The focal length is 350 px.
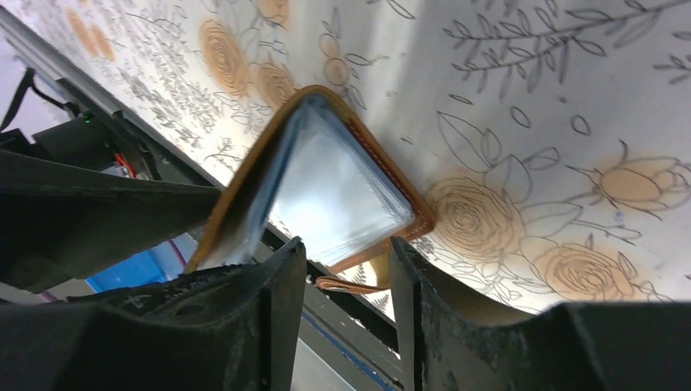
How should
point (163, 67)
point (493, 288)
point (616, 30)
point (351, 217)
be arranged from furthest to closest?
point (163, 67) → point (351, 217) → point (493, 288) → point (616, 30)

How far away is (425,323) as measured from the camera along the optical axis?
7.9cm

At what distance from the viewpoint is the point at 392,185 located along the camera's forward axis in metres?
0.15

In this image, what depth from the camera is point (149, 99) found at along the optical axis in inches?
11.15

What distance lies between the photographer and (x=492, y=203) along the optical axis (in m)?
0.12

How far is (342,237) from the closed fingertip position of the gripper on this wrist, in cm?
5.4

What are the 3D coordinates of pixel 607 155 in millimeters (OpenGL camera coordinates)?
(69, 12, -93)

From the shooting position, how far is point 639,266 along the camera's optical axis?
0.10m

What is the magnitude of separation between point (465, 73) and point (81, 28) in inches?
13.60

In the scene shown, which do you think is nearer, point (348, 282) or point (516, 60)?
point (516, 60)

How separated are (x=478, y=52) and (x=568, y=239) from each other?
0.07 metres

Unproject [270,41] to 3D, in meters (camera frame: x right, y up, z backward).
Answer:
(-0.035, 0.069, -0.154)

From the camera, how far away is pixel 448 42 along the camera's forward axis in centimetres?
10.4

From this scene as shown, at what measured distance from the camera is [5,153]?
102mm

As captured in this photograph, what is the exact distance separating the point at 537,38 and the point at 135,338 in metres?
0.10

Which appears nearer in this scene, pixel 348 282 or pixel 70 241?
pixel 70 241

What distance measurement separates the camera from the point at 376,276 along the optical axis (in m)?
0.20

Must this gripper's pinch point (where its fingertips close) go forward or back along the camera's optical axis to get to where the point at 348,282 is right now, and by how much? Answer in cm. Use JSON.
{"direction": "forward", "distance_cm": 7.7}

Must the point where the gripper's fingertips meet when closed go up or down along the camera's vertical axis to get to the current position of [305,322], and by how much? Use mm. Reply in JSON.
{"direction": "down", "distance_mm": 95}

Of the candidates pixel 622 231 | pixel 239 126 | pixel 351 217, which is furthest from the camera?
pixel 239 126

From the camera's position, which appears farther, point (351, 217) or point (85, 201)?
point (351, 217)

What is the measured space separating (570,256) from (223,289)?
0.11m

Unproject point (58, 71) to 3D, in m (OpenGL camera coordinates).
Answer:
(-0.359, 0.158, -0.430)

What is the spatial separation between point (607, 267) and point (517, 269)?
0.097ft

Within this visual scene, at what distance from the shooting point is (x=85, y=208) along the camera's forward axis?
0.11 m

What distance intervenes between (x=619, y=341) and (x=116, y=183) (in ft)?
0.44

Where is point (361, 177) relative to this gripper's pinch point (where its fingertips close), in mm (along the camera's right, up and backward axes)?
(7, 28, -14)
